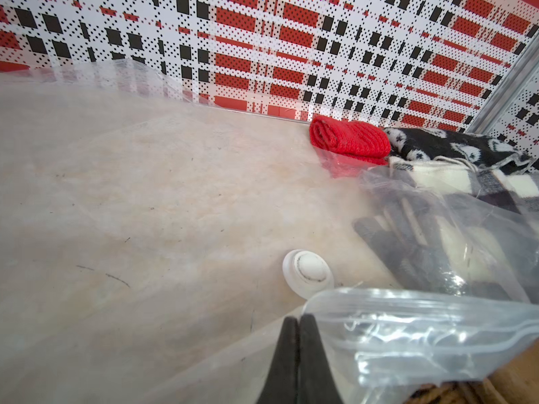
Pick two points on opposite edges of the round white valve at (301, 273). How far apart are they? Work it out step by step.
Real size ≈ 4.9 cm
Edge pixels: (286, 281), (327, 262)
Size in pixels = √((327 − 286)² + (281 − 262)²) = 45 px
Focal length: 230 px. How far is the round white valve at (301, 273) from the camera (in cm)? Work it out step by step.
Distance = focal length × real size ÷ size in pixels = 230 × 4.9 ÷ 45 = 25.0 cm
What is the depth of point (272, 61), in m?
0.469
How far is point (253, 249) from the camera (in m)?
0.236
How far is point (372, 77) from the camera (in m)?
0.533
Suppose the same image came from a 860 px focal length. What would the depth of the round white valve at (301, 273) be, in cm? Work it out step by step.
Distance = focal length × real size ÷ size in pixels = 860 × 4.9 ÷ 45 = 93.6 cm
